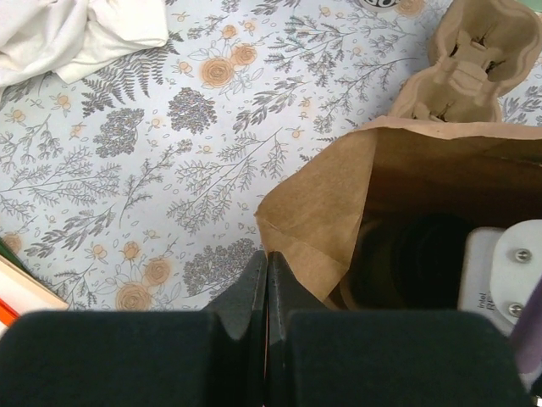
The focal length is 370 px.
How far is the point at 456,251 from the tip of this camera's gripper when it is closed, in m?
0.143

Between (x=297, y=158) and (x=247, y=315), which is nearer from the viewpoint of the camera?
(x=247, y=315)

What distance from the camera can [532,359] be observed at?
0.079 meters

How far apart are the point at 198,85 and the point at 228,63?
0.153 feet

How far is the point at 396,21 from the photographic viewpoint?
1.520 feet

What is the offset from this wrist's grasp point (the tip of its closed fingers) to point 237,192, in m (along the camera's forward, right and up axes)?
(0.276, -0.038, 0.034)

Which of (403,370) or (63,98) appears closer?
(403,370)

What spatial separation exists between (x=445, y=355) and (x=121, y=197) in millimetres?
440

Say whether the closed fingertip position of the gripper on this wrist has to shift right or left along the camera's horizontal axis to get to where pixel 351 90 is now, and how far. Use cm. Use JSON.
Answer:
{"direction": "right", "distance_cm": 9.9}

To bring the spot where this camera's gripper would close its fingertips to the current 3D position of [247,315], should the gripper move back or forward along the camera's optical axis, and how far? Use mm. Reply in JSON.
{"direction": "back", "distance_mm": 69}

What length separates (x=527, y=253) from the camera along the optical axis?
5.19 inches

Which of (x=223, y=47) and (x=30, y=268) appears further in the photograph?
(x=223, y=47)

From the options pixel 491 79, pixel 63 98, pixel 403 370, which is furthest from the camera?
pixel 63 98

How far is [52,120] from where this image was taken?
44.8cm

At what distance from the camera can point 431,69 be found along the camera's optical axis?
1.242ft

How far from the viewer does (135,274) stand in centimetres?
41.0

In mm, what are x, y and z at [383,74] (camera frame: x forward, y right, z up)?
(450, 139, 160)

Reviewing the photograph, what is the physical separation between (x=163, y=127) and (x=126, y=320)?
1.436 feet

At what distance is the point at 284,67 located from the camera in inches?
17.89

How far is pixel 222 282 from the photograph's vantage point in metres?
0.406

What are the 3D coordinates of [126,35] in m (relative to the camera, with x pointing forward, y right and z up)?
(0.426, -0.169, 0.196)

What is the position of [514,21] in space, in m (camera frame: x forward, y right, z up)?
(0.392, 0.266, 0.198)

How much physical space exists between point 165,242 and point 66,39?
25.7 cm

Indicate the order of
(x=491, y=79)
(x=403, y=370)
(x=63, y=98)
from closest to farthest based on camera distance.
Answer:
(x=403, y=370) < (x=491, y=79) < (x=63, y=98)

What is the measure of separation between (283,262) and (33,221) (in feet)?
1.348

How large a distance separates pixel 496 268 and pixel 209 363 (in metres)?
0.136

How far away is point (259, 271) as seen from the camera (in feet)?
0.376
